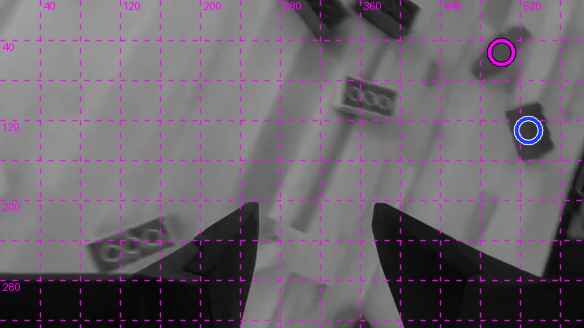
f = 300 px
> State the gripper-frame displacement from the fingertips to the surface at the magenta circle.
right 221 mm, up 64 mm and forward 256 mm
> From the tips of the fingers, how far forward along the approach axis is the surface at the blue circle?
roughly 246 mm
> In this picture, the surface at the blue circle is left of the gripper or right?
right
